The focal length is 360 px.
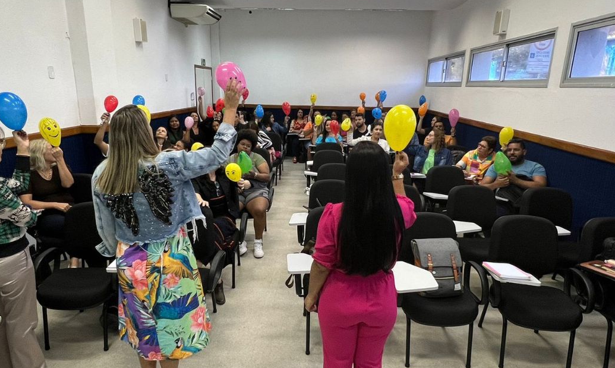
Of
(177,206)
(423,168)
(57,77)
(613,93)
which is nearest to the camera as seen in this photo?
(177,206)

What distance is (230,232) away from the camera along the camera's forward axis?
323 centimetres

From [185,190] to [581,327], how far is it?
3143 millimetres

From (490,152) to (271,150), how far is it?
10.8ft

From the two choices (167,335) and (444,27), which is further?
(444,27)

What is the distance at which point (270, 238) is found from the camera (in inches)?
172

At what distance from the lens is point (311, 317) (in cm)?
288

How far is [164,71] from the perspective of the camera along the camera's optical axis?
6786mm

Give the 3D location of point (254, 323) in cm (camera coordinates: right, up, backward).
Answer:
(-41, -108, -277)

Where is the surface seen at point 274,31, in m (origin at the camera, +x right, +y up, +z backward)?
(-0.90, 4.10, -9.83)

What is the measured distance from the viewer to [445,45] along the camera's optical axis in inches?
330

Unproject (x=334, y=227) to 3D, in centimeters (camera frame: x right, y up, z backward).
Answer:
(11, -18, -144)

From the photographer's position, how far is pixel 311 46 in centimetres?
992

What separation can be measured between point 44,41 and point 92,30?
627mm

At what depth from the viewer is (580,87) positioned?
377cm

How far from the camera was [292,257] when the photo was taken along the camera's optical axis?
231 cm

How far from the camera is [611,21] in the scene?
346 centimetres

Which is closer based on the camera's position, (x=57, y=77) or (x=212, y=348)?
(x=212, y=348)

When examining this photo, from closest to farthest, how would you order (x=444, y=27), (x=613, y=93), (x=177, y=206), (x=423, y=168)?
(x=177, y=206) → (x=613, y=93) → (x=423, y=168) → (x=444, y=27)

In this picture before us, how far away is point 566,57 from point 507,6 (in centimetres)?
187

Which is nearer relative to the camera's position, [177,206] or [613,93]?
[177,206]

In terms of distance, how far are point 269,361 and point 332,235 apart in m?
1.39

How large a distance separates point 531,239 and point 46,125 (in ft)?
13.2
